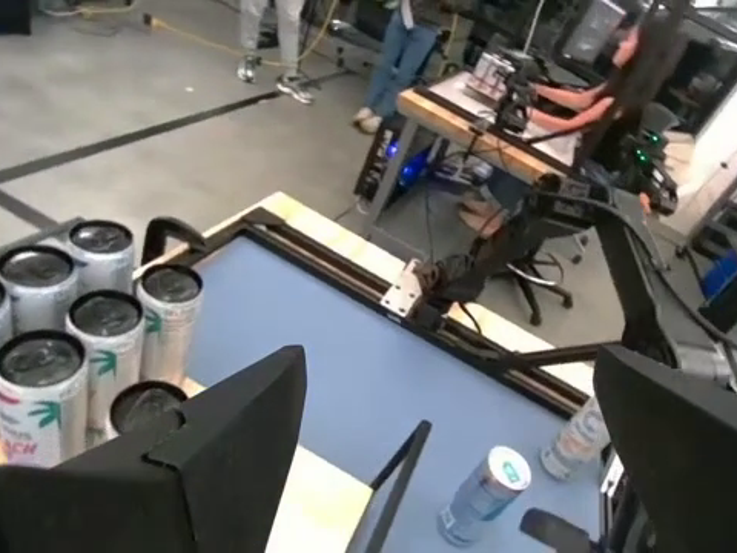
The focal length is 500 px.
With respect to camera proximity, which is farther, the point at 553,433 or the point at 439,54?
the point at 439,54

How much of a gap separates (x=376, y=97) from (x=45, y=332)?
334.7 centimetres

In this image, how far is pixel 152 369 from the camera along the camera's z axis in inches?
19.47

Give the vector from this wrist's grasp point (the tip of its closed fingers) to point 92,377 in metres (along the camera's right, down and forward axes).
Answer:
(-0.242, 0.062, 0.311)

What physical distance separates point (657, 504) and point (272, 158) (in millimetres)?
2830

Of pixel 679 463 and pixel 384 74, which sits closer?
pixel 679 463

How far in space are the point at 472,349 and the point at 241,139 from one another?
7.613ft

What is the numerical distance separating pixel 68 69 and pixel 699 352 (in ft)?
10.428

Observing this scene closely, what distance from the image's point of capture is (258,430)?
8.2 centimetres

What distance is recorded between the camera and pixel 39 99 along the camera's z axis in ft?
7.951

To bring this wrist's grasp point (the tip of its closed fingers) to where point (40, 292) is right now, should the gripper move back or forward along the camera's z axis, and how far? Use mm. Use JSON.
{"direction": "forward", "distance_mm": 306}

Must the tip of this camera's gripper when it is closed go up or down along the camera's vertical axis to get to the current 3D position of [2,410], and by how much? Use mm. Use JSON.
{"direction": "down", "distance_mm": 76}

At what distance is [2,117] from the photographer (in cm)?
221.5

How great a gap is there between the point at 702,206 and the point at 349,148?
2.448m

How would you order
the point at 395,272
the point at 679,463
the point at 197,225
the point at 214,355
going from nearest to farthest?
the point at 679,463 < the point at 214,355 < the point at 395,272 < the point at 197,225

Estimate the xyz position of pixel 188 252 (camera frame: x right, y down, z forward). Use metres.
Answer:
(-0.284, -0.038, 0.811)

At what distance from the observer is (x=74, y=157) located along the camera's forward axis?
217.8 centimetres

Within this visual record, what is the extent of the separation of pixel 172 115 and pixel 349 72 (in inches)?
80.90

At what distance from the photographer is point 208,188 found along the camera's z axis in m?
2.350

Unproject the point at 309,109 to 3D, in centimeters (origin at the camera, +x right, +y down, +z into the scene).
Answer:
(-39.5, -113.5, 343.1)

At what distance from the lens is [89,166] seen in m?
2.167

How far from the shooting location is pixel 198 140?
8.634ft

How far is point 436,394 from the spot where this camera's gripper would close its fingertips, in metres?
0.679

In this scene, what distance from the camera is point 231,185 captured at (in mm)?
2427

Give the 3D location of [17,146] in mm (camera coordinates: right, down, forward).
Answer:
(-1412, -524, 2107)

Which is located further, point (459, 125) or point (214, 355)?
point (459, 125)

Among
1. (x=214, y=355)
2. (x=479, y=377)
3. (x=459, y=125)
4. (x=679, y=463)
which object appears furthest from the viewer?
(x=459, y=125)
